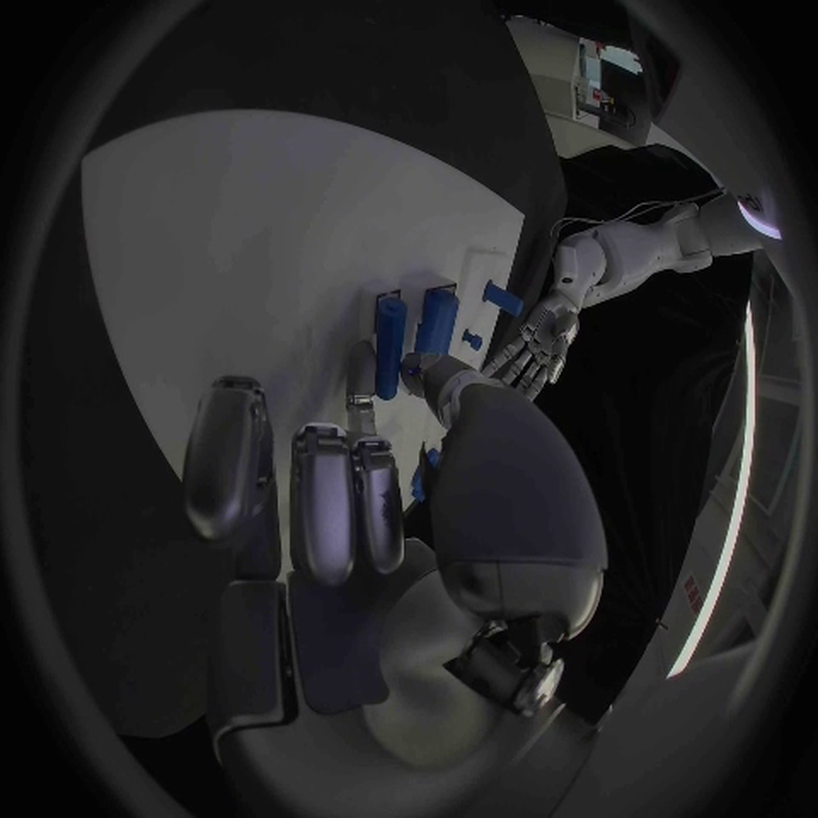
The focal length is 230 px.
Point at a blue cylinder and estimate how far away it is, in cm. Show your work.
Pixel: (435, 331)
Opposite edges: (421, 319), (455, 326)
Apparent size = sqrt((455 - 421)^2 + (326 - 319)^2) = 35 px
Physical size ≈ 2.3 cm
Distance = focal length * physical size / apparent size = 230 * 2.3 / 35 = 15.1 cm
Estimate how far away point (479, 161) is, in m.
0.14
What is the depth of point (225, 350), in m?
0.08
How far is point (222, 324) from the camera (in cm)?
7.2
